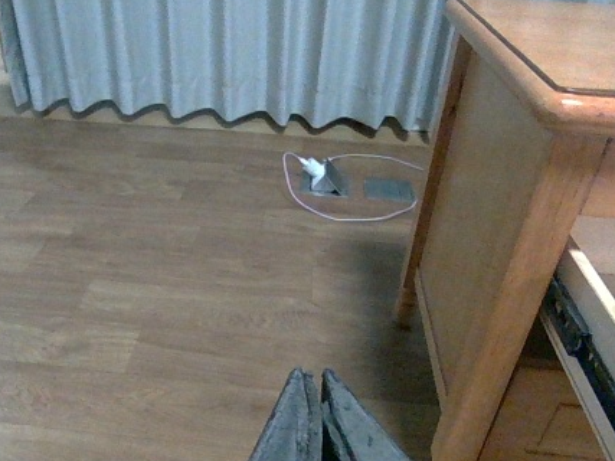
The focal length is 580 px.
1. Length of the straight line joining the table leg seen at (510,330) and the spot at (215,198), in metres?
0.982
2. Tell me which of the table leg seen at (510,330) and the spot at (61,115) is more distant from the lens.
spot at (61,115)
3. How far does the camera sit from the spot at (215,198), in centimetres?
139.7
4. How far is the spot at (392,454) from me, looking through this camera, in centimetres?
7.6
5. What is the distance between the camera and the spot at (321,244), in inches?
49.2
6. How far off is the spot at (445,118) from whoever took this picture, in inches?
30.7
